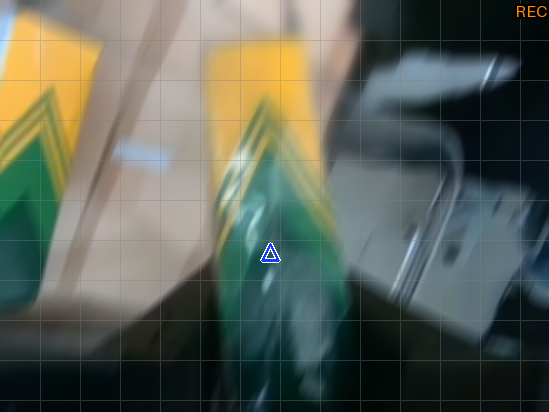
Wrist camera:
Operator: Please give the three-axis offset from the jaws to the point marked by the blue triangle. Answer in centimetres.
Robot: 0.4 centimetres left, 2.2 centimetres up and 3.0 centimetres back
